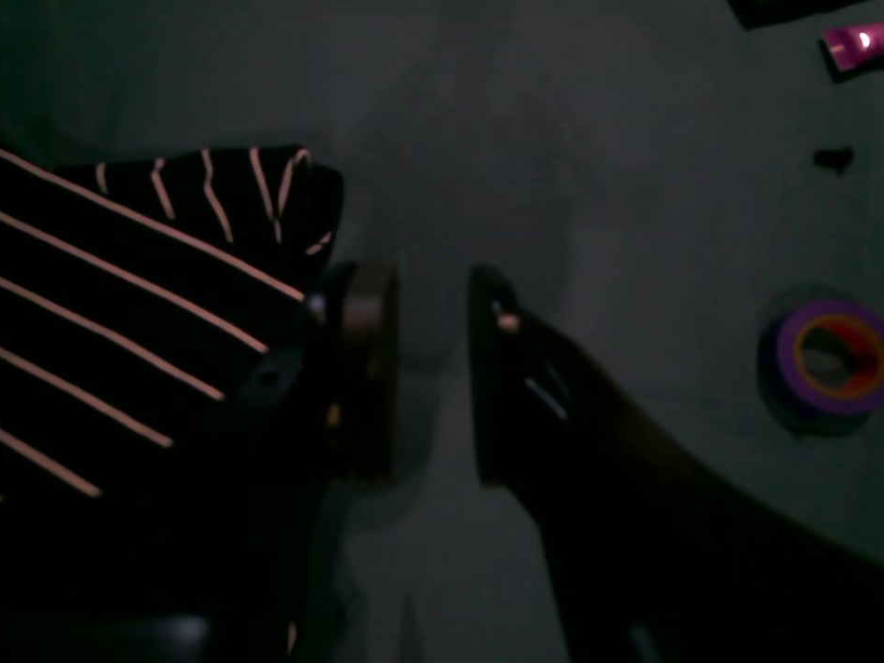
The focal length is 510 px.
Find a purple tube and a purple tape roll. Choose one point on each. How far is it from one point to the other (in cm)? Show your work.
Purple tube: at (859, 42), depth ≈ 25.0 cm
Purple tape roll: at (825, 403), depth ≈ 21.6 cm
Difference across the image ≈ 18.0 cm
Depth difference = 25.0 − 21.6 = 3.4 cm
Straight-line distance = √(difference across the image² + depth difference²) = √(18.0² + 3.4²) = 18.3 cm
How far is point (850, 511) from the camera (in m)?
0.22
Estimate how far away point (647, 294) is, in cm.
24.2
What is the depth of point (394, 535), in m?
0.23
